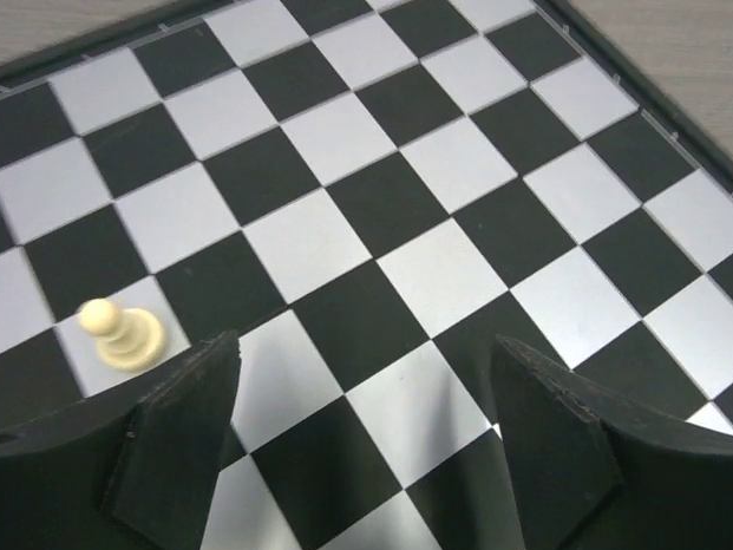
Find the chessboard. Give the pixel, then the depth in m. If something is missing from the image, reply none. <368, 226>, 0.19 meters
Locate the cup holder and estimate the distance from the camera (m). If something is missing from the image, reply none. none
